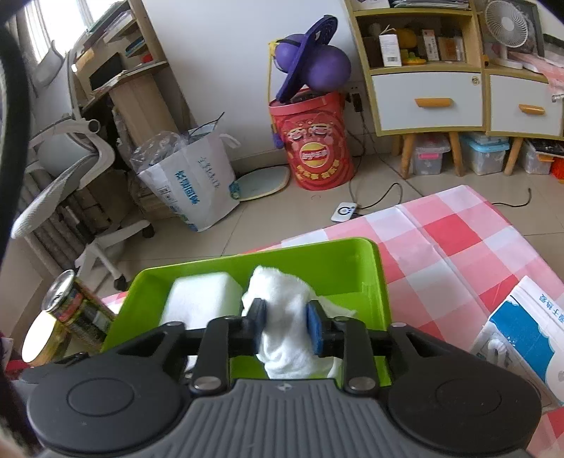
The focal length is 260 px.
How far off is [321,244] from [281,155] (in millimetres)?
1033

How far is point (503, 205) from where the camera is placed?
24.62 inches

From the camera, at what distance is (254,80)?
933 millimetres

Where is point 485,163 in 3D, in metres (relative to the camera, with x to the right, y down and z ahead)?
(0.730, -0.293, 0.714)

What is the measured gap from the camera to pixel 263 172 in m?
1.180

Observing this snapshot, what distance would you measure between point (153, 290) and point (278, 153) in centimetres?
100.9

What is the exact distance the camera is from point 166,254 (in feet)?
3.245

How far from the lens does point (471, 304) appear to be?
192mm

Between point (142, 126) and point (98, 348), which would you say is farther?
point (142, 126)

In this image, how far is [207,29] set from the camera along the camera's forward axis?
777mm

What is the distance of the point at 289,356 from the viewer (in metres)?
0.127

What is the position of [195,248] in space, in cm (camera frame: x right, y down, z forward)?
(-33.7, 1.4, 95.8)

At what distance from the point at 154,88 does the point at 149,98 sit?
0.066 meters

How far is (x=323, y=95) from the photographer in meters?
0.769

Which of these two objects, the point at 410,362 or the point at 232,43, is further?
the point at 232,43

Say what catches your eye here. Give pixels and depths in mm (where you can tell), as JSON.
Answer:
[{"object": "bin", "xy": [374, 282], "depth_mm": 180}, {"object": "cloth", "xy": [282, 310], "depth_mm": 127}, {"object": "milk carton", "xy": [522, 338]}, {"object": "sponge", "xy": [201, 299], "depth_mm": 226}, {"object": "checked tablecloth", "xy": [458, 240], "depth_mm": 247}]

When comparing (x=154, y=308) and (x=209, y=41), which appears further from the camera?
(x=209, y=41)

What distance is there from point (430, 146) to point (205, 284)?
870mm
